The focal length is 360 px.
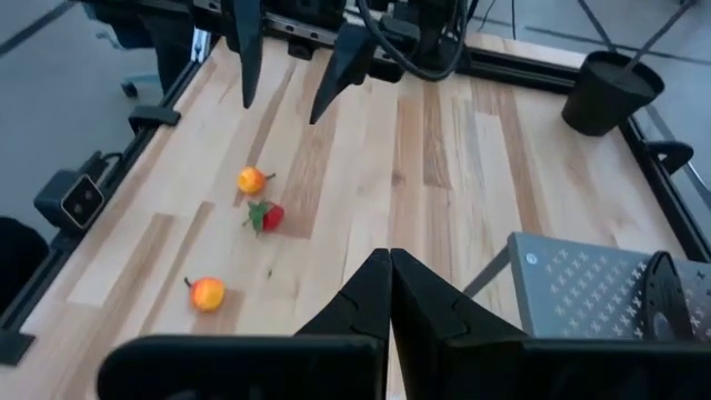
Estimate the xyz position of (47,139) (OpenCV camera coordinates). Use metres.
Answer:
(-1.262, -0.257, 1.463)

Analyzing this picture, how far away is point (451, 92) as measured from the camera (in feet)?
2.069

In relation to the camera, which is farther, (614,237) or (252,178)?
(614,237)

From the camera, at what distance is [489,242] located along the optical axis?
44.6cm

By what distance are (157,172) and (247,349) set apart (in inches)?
18.31

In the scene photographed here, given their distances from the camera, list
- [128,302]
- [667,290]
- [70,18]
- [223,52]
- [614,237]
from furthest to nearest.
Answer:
[70,18]
[223,52]
[614,237]
[128,302]
[667,290]

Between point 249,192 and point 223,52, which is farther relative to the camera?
point 223,52

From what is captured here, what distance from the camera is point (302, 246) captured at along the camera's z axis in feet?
1.326

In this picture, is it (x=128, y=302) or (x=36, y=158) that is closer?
(x=128, y=302)

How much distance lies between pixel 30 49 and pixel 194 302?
223.6 cm

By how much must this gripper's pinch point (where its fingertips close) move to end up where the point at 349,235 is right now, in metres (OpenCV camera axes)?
(-0.018, 0.020, 0.313)

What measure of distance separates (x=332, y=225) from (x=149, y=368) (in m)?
0.393

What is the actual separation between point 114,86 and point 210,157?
5.433ft

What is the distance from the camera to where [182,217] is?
0.404 metres

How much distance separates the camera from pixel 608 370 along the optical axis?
3.5 centimetres

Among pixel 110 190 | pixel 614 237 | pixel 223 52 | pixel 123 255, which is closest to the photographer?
pixel 123 255

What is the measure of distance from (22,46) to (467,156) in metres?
2.329

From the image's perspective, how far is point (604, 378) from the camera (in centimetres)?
3.5

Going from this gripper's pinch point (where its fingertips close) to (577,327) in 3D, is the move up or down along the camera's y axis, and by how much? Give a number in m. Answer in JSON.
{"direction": "down", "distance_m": 0.066}

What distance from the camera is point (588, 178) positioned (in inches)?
21.47

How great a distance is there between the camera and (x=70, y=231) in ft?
1.186

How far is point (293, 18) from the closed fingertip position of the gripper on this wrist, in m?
0.248

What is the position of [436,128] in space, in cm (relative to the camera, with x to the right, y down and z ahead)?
(12.6, -11.6, 56.5)

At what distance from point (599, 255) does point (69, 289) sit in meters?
0.470

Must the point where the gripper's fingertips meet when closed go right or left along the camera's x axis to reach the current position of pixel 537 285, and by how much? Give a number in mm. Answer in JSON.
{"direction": "right", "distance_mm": 120}

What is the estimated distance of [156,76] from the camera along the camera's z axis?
1.732 meters

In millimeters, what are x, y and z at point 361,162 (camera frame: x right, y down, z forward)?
(8, -54, 496)
